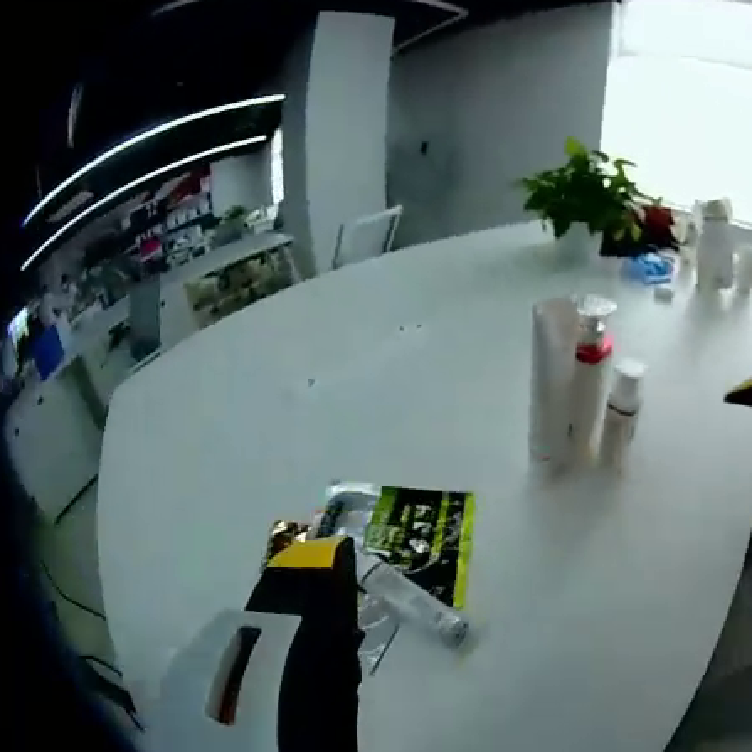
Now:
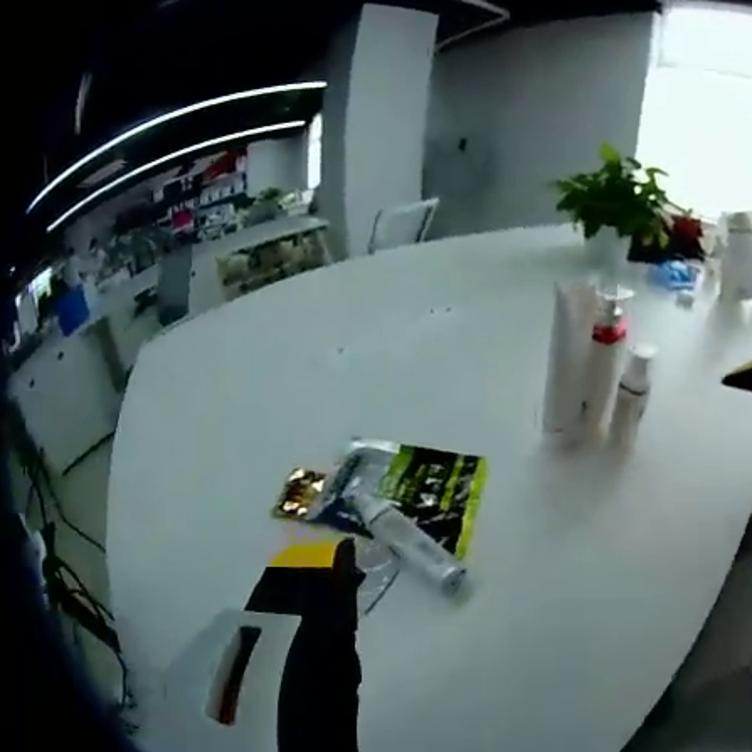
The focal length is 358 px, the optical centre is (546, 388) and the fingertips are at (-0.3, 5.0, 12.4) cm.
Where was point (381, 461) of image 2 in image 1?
[364, 506]
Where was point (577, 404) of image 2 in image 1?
[564, 427]
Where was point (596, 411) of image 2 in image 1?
[584, 433]
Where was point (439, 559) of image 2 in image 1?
[438, 613]
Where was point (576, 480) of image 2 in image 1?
[568, 509]
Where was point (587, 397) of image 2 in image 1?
[574, 419]
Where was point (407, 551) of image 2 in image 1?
[402, 607]
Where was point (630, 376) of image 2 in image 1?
[618, 395]
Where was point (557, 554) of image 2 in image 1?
[558, 593]
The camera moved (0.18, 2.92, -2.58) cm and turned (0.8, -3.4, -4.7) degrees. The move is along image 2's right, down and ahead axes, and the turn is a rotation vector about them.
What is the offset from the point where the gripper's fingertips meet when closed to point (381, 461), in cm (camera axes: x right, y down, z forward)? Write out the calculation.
In image 1: (364, 506)
Lens distortion: too large to triangulate
Estimated depth ≈ 33.2 cm
Right of the camera ≈ -16.9 cm
Down from the camera ≈ 7.5 cm
From the fingertips = (right, down, depth) − fingertips = (-16.9, 7.5, 33.2) − (-0.3, 5.0, 12.4) = (-16.6, 2.5, 20.8) cm
Between the fingers? no
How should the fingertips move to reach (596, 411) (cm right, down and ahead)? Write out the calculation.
In image 1: (584, 433)
Lens distortion: small
Corrected for the turn = (584, 433) rotated by (-0.8, 3.4, 4.7) degrees = (602, 442)
Disparity in y = 442 − 411 = 31 px
Pixels from centre = 442 − 388 = 54 px
Depth = (focal length × move down − pixels from centre × move ahead) / disparity = (358 × 2.92 − 54 × (-2.58)) / 31 = (1045.36 − (-139.32)) / 31 = 1184.68 / 31 = 38.2 cm
Right of the camera = (x − centre x) × depth / focal length = (596 − 546) × 38.2 / 358 = 5.3 cm
Down from the camera = (y − centre y) × depth / focal length = (411 − 388) × 38.2 / 358 = 2.5 cm
From the fingertips = (right, down, depth) − fingertips = (5.3, 2.5, 38.2) − (-0.3, 5.0, 12.4) = (5.6, -2.5, 25.8) cm
Between the fingers? no
